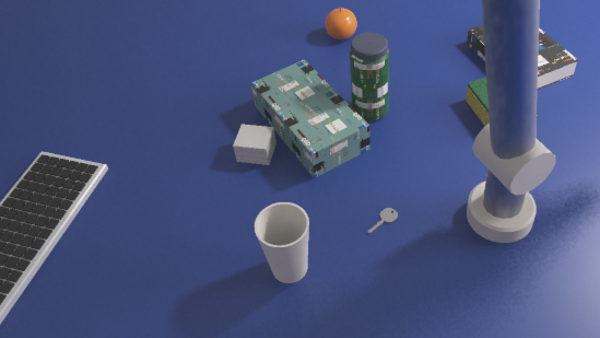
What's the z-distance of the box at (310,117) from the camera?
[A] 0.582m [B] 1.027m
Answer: B
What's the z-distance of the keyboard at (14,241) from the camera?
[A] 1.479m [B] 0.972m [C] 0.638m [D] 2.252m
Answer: B
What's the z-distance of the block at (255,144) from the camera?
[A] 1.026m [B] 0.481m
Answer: A
